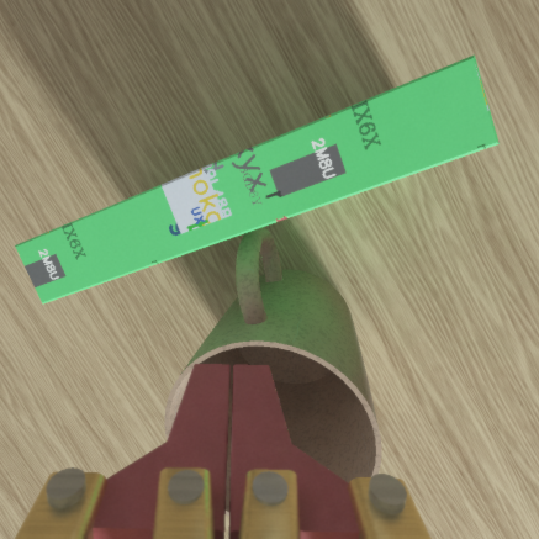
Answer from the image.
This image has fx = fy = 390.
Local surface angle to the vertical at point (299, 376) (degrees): 88 deg
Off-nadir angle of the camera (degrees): 19 deg
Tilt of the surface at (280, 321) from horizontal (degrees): 89 deg
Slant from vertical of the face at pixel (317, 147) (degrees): 90 deg
